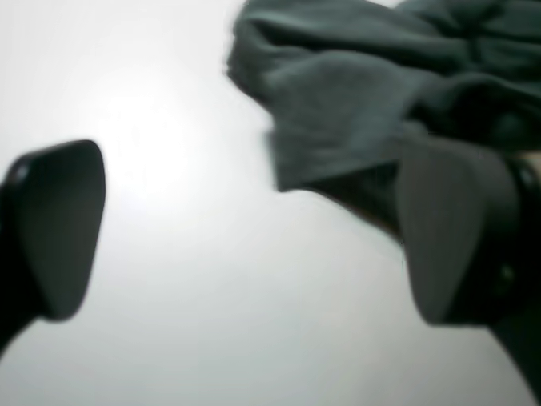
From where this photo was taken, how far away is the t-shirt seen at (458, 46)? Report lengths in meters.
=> I'd say 0.238 m.
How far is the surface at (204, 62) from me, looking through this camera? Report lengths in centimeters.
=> Its depth is about 29.2 cm.
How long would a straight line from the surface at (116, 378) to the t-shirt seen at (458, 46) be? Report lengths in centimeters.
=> It comes to 24.3 cm.
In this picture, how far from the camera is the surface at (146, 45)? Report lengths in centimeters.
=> It's about 29.2 cm away.
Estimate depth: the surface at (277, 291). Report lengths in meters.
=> It's about 0.230 m away.
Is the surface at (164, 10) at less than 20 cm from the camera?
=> No.
